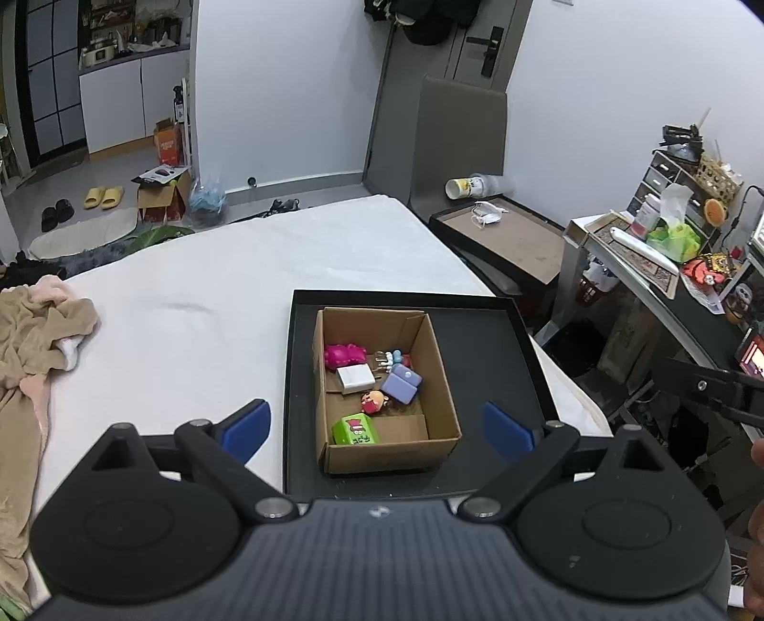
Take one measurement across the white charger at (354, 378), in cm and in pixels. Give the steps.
Real span ≈ 5.0 cm
Endpoints: (338, 382), (373, 375)
Span in the image = sqrt((373 - 338)^2 + (382 - 375)^2) = 36 px
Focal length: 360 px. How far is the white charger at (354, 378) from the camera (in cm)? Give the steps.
Depth = focal length * real span / span in the image = 360 * 5.0 / 36 = 50.0 cm
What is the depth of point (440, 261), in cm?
75.7
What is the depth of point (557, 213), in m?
1.012
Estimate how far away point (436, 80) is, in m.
0.824
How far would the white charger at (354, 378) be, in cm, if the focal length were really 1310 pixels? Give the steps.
Depth = focal length * real span / span in the image = 1310 * 5.0 / 36 = 181.9 cm
